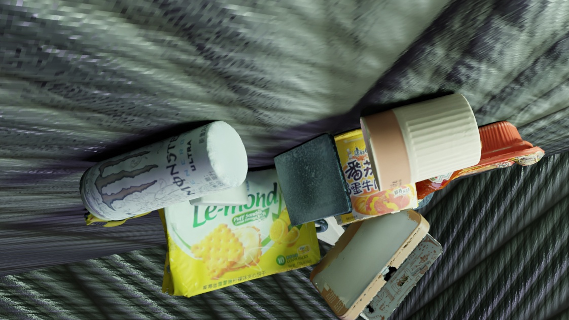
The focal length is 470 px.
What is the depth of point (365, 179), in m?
0.562
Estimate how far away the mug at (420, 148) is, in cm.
50.3
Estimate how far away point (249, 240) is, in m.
0.653
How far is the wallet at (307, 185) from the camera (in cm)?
58.4
